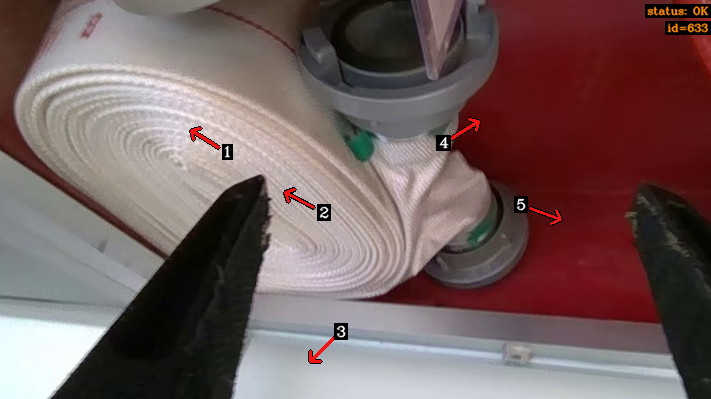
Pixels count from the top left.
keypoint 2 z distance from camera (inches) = 13
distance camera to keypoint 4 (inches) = 18
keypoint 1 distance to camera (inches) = 12
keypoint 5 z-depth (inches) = 19
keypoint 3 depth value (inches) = 19
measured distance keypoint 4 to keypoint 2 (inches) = 7
